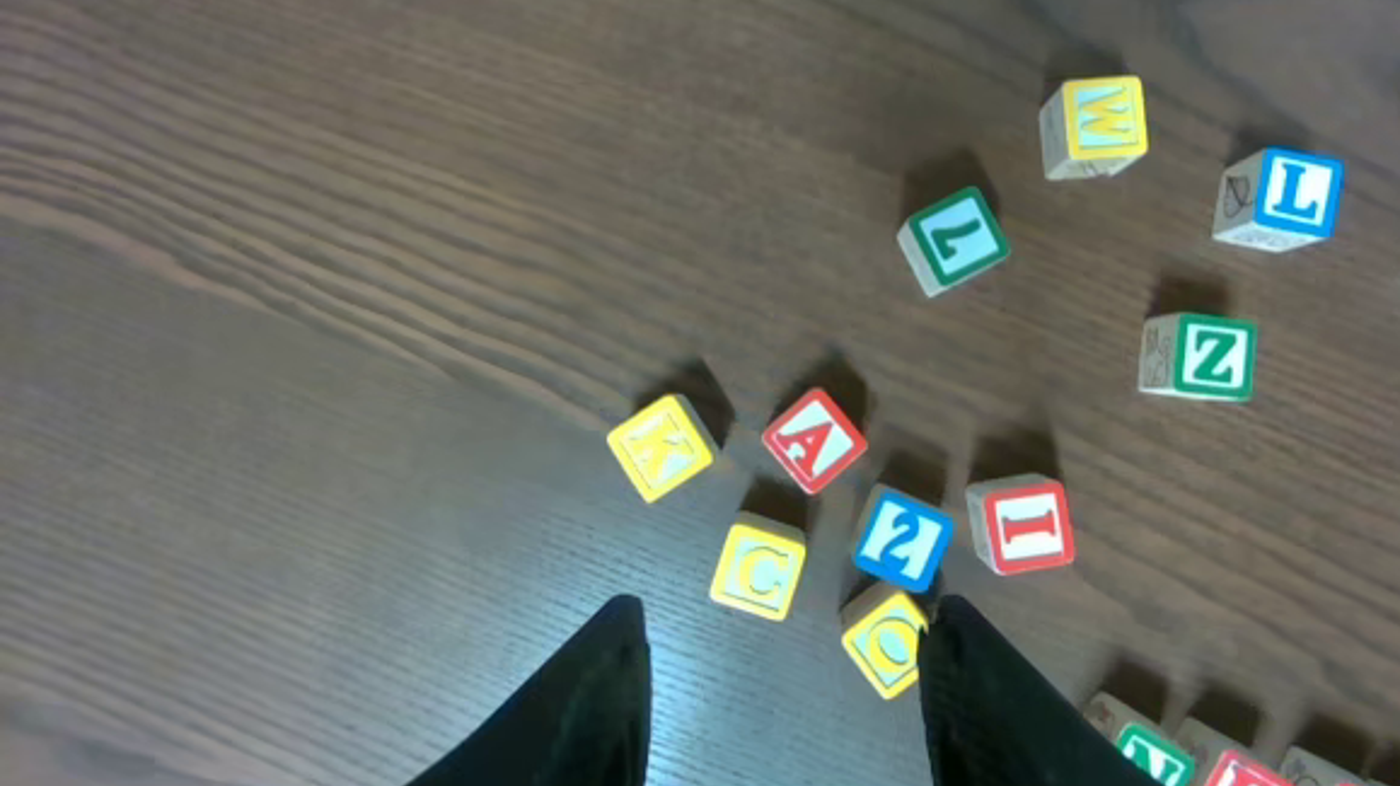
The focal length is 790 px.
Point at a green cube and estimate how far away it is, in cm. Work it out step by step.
Location: (953, 243)
Edges: (910, 262), (994, 220)
Size in pixels = sqrt((994 - 910)^2 + (262 - 220)^2) = 94 px
True size: about 3.5 cm
Distance = focal length * true size / size in pixels = 790 * 3.5 / 94 = 29.4 cm
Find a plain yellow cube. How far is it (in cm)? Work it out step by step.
Location: (883, 620)
Edges: (857, 662), (922, 612)
Size in pixels = sqrt((922 - 857)^2 + (662 - 612)^2) = 82 px
True size: about 3.0 cm
Distance = focal length * true size / size in pixels = 790 * 3.0 / 82 = 28.9 cm
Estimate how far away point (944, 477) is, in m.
0.321
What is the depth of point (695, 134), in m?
0.328
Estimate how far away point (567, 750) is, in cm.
6.3
